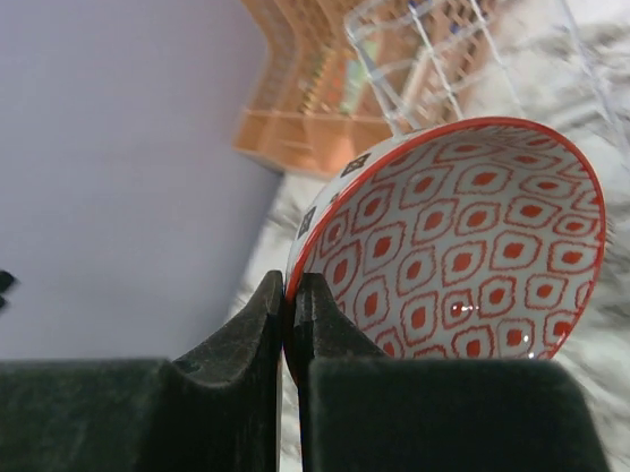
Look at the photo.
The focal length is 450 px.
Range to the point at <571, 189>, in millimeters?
about 168 millimeters
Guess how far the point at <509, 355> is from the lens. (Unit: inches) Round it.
about 7 inches
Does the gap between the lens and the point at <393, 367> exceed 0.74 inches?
yes
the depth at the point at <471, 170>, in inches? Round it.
about 7 inches
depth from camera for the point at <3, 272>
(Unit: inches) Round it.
about 12 inches
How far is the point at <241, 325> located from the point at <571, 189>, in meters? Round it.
about 0.14 meters
